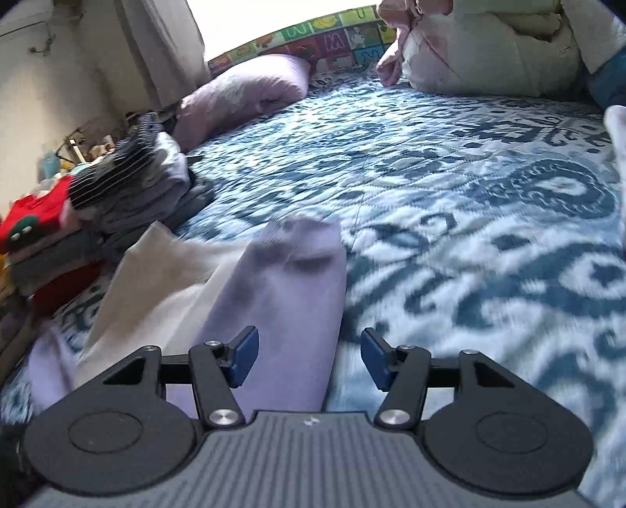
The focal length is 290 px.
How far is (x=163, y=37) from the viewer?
121.1 centimetres

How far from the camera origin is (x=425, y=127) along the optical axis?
1.560ft

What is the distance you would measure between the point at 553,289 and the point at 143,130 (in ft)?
1.92

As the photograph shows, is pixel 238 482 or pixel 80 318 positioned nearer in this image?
pixel 238 482

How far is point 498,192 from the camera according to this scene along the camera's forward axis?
0.894 ft

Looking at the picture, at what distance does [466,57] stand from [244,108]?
88.6 centimetres

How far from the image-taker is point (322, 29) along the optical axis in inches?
47.22

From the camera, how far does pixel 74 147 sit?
121.1 cm

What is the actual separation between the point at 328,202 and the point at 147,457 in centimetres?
35.1

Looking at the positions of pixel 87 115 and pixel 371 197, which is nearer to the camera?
pixel 371 197

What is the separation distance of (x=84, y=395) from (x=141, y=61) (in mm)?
2131

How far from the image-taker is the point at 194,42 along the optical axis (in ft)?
4.17

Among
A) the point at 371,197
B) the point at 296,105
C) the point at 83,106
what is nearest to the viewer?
the point at 371,197

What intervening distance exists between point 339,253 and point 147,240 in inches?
8.98

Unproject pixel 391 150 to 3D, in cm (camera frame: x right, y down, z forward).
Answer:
(13.0, -18.1, 42.7)

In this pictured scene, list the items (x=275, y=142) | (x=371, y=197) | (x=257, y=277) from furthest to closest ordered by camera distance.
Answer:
(x=275, y=142), (x=371, y=197), (x=257, y=277)

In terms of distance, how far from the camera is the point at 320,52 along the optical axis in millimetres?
1318

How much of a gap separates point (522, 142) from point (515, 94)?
0.35 metres

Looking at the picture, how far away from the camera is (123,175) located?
395 mm

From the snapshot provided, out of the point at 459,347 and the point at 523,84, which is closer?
the point at 459,347

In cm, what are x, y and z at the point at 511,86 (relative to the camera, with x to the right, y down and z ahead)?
(50.3, -44.3, 49.5)

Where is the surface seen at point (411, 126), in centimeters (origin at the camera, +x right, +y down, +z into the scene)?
(19.9, -27.1, 50.1)

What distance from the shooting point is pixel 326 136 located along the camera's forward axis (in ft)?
1.97
